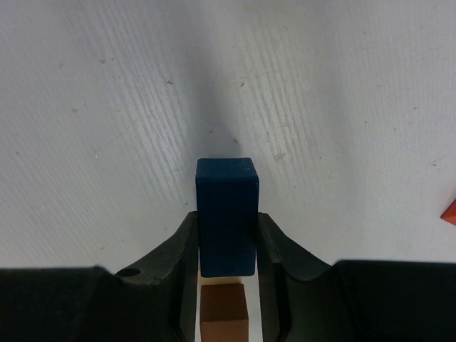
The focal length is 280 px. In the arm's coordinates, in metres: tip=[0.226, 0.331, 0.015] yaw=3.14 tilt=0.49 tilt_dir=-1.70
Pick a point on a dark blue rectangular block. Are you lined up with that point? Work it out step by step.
Dark blue rectangular block: pixel (226, 213)
Spot straight below the gripper: (231, 209)
Offset right in the image ~ -0.002 m
Offset up in the image ~ 0.007 m
Image right, in the arm's axes = (cos(yaw), sin(yaw)) = (cos(3.14), sin(3.14)) = (-1.000, 0.002)
Image up, in the arm's axes = (-sin(yaw), cos(yaw)) = (-0.002, -1.000)
Move = offset right * image right + offset up * image up = -0.002 * (-1.000, 0.002) + 0.007 * (-0.002, -1.000) = (0.002, -0.007) m
Goal = tip + move = (0.226, 0.331) + (0.002, -0.007) = (0.228, 0.324) m
Length of the move = sqrt(0.002**2 + (-0.007)**2) = 0.007 m
Lined up (within 0.02 m)? 0.007 < 0.02, so yes
